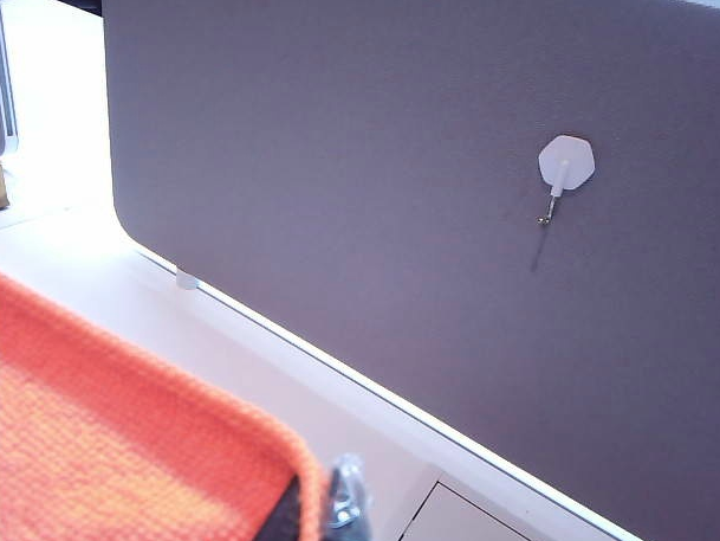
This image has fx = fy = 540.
camera proximity pixel 114,136 vs pixel 319,186 - pixel 319,186
Euclidean distance pixel 675,397 to pixel 542,152 - 169 mm
sensor-to-pixel 149,329 distance - 495 mm
which nearer pixel 542,152 vs pixel 383,160 - pixel 542,152
pixel 654,498 camera distance - 357 mm
pixel 675,397 camera depth - 323 mm
pixel 654,498 / pixel 149,329 distance - 424 mm
